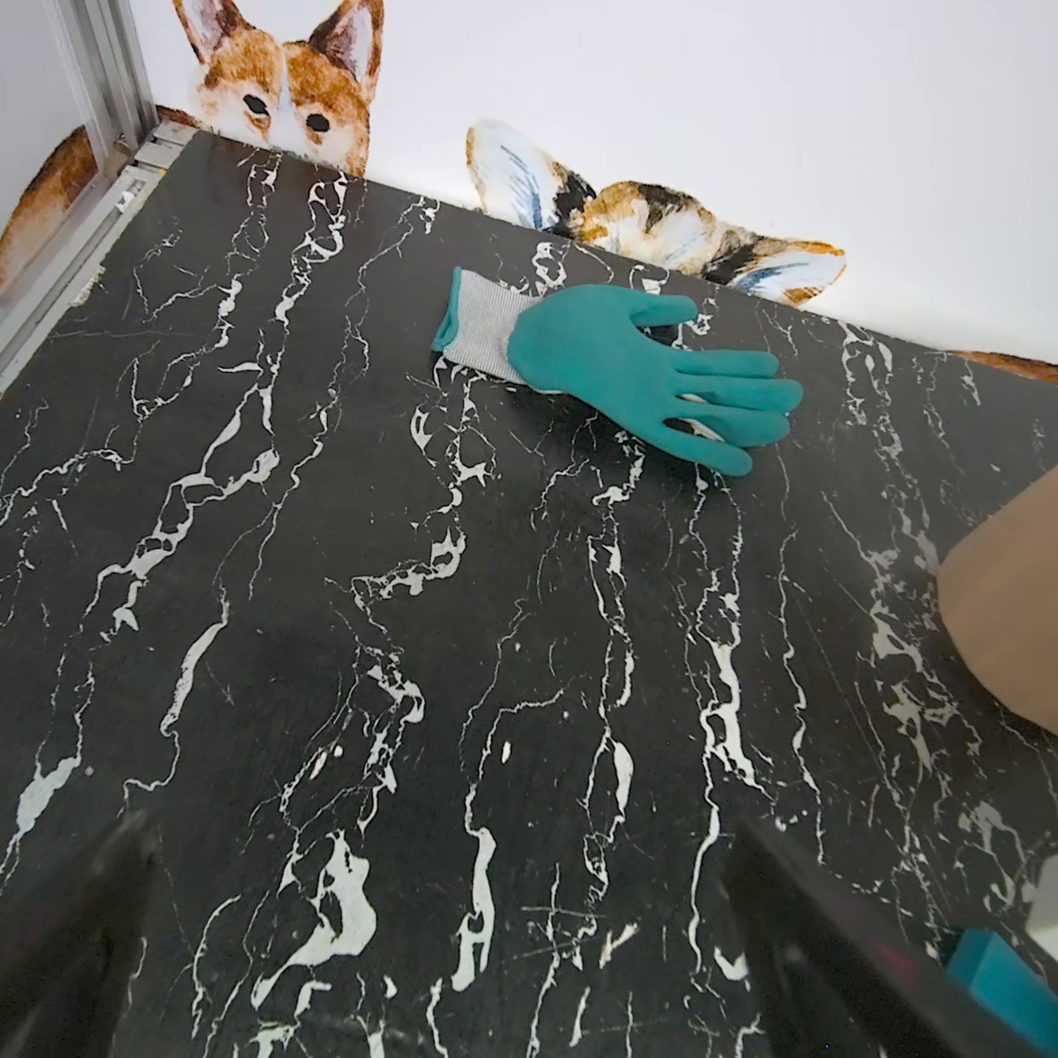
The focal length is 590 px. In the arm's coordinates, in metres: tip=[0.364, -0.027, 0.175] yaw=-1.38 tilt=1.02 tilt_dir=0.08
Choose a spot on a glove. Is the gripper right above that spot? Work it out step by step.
Glove: pixel (579, 350)
Going straight down, the gripper lands at: (374, 878)
Error right in the image ~ 0.102 m
Error up in the image ~ 0.255 m
Image right, in the arm's axes = (cos(yaw), sin(yaw)) = (cos(-1.38), sin(-1.38)) = (0.190, -0.982)
Image up, in the arm's axes = (-sin(yaw), cos(yaw)) = (0.982, 0.190)
Move = error right * image right + error up * image up = 0.102 * (0.190, -0.982) + 0.255 * (0.982, 0.190) = (0.270, -0.052) m
Target = tip + move = (0.364, -0.027) + (0.270, -0.052) = (0.634, -0.079) m
Length of the move = sqrt(0.270**2 + (-0.052)**2) = 0.275 m
Lined up (within 0.02 m)? 0.275 >= 0.02, so no
